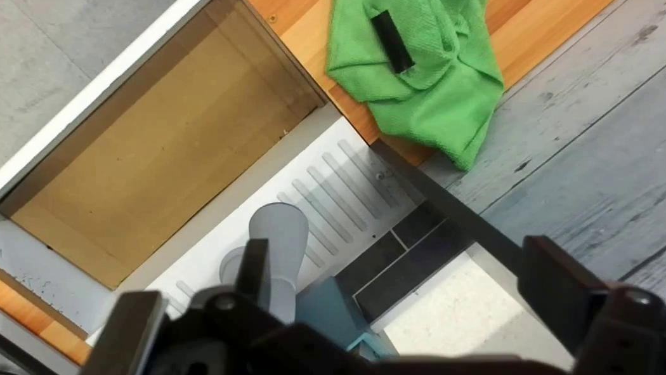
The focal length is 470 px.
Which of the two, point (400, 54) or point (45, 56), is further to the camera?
point (45, 56)

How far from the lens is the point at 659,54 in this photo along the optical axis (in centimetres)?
32.5

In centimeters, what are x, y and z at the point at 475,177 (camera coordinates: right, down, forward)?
(10.9, -0.8, 36.3)

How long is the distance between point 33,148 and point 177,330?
352 mm

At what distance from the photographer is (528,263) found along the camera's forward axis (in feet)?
0.519

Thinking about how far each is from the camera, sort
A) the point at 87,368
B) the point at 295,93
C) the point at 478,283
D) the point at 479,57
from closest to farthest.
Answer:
the point at 87,368 → the point at 478,283 → the point at 479,57 → the point at 295,93

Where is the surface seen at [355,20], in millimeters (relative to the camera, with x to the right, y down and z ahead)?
(18, -132, 374)

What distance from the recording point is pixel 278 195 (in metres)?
0.413

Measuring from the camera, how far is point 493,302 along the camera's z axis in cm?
32.7

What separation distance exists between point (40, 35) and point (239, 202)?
66.2 cm

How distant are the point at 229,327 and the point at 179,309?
1.154 feet

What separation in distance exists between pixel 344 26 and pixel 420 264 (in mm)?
199

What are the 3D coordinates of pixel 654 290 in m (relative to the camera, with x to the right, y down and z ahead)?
(0.141, 0.046, 0.208)

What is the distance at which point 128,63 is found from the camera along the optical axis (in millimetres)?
379

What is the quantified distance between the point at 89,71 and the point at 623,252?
89.6 cm

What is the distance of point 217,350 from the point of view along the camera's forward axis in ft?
0.366

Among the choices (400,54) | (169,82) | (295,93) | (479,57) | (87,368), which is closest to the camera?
(87,368)

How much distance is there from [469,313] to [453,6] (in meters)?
0.233

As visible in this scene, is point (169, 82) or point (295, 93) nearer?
point (169, 82)

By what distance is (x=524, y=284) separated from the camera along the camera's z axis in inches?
6.32

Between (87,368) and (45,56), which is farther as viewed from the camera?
(45,56)

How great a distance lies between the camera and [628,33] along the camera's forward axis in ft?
1.203

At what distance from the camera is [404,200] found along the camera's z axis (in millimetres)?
438
